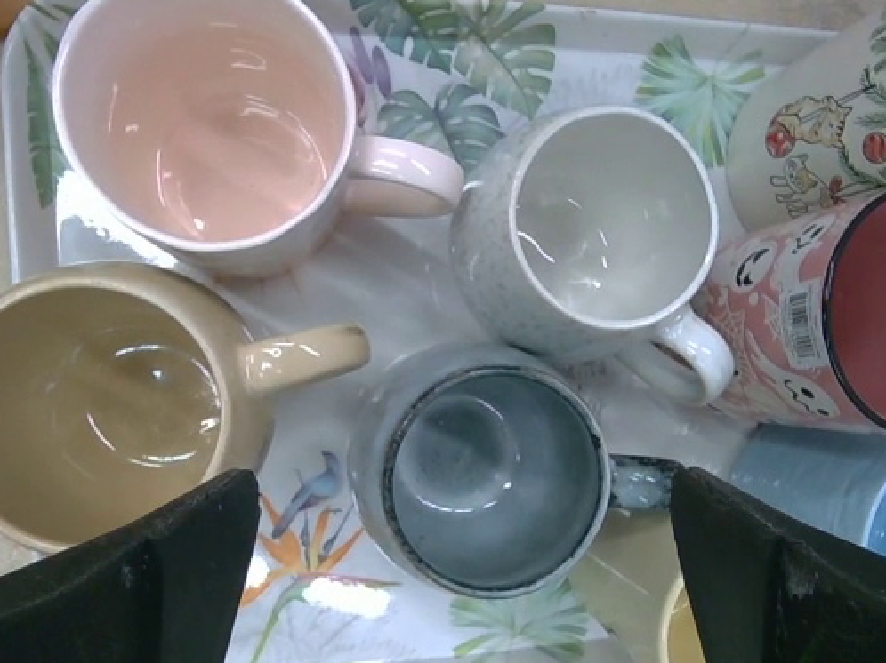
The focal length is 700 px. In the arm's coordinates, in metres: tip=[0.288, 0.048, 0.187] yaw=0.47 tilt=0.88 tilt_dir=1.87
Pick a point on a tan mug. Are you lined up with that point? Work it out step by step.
Tan mug: pixel (86, 407)
Where the gripper would land, going straight down: (388, 430)
Offset right in the image ≈ -0.117 m
Offset up in the image ≈ 0.011 m
Image right, in the arm's axes = (cos(yaw), sin(yaw)) = (cos(0.47), sin(0.47)) = (0.892, 0.453)
Image up, in the arm's axes = (-sin(yaw), cos(yaw)) = (-0.453, 0.892)
Move = offset right × image right + offset up × image up = -0.117 × (0.892, 0.453) + 0.011 × (-0.453, 0.892) = (-0.109, -0.043) m
New position = tip + move = (0.288, 0.048) + (-0.109, -0.043) = (0.179, 0.005) m
Length of the move = √((-0.109)² + (-0.043)²) = 0.117 m
Lined up (within 0.02 m)? 0.117 ≥ 0.02, so no
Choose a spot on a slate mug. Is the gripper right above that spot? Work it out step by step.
Slate mug: pixel (493, 479)
Where the gripper would land, going straight down: (388, 430)
Offset right in the image ≈ 0.046 m
Offset up in the image ≈ -0.022 m
Image right, in the arm's axes = (cos(yaw), sin(yaw)) = (cos(0.47), sin(0.47)) = (0.892, 0.453)
Image up, in the arm's axes = (-sin(yaw), cos(yaw)) = (-0.453, 0.892)
Move = offset right × image right + offset up × image up = 0.046 × (0.892, 0.453) + (-0.022) × (-0.453, 0.892) = (0.051, 0.001) m
New position = tip + move = (0.288, 0.048) + (0.051, 0.001) = (0.339, 0.049) m
Length of the move = √(0.051² + 0.001²) = 0.051 m
Lined up (within 0.02 m)? 0.051 ≥ 0.02, so no
